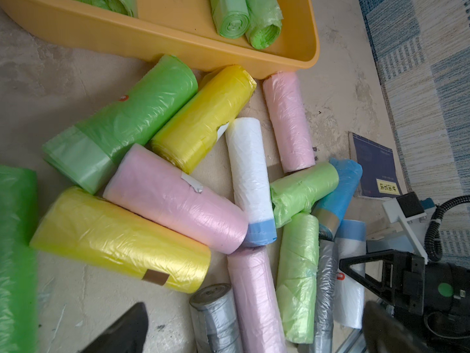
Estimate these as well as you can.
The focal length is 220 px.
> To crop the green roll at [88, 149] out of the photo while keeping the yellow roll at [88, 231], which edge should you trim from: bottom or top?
top
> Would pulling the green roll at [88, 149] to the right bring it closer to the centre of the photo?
yes
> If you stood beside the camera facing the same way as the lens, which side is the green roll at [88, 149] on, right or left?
left
